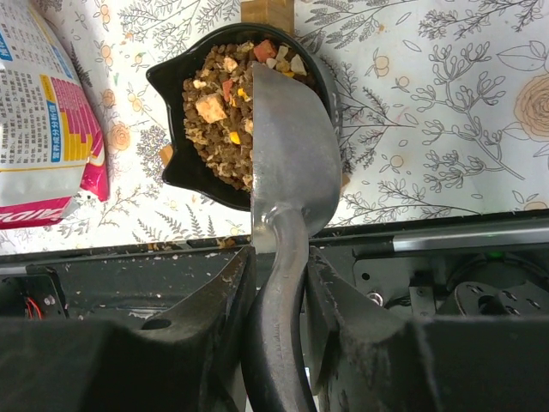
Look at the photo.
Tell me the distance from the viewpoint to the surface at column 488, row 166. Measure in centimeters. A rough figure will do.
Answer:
approx. 24 centimeters
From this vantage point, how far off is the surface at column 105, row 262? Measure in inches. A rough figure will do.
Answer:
approx. 18 inches
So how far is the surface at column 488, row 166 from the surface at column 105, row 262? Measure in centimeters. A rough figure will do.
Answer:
approx. 41 centimeters
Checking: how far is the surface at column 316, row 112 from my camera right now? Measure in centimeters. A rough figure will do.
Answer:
approx. 16 centimeters
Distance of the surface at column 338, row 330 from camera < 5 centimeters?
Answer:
no
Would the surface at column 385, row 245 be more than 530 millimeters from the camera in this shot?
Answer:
no
